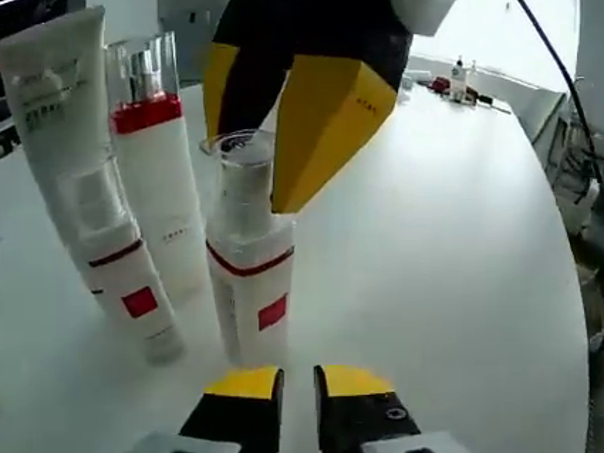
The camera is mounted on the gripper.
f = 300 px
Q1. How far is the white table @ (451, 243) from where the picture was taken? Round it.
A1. 24 centimeters

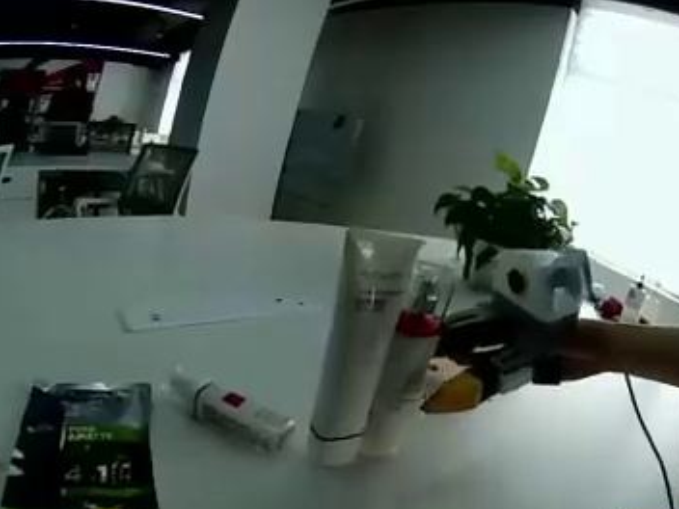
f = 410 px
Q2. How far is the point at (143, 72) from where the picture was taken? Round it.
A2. 477 centimeters

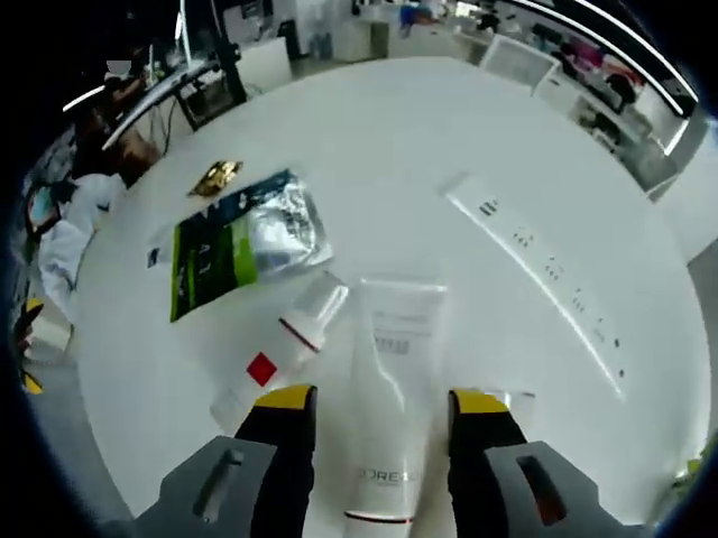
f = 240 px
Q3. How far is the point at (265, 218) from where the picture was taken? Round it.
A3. 19 centimeters

